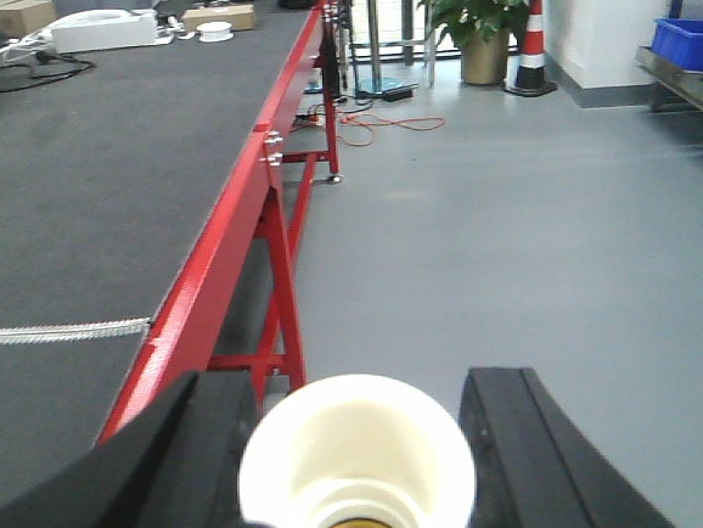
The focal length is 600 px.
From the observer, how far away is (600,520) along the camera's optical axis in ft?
0.260

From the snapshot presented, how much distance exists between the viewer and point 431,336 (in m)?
1.758

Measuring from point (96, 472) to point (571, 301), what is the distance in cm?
189.0

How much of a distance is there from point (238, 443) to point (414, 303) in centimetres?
179.5

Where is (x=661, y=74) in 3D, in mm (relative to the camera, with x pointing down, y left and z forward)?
(-843, -1378, 2635)

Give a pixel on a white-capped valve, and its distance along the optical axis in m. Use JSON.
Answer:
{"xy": [356, 456], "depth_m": 0.147}

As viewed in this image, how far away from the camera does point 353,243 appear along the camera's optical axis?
2208mm

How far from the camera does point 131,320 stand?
0.693 meters

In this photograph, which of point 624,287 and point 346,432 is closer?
point 346,432

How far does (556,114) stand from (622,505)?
10.668 feet

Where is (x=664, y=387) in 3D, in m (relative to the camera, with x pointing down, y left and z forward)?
(0.312, -0.793, 1.538)

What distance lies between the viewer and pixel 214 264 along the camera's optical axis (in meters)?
0.807

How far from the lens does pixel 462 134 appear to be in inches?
116.61

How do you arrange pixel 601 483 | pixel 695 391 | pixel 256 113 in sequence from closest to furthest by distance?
pixel 601 483, pixel 256 113, pixel 695 391

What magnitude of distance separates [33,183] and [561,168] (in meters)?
2.130

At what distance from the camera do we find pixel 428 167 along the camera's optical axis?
268.6cm

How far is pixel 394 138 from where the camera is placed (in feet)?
9.805

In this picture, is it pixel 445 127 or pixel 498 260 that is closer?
pixel 498 260
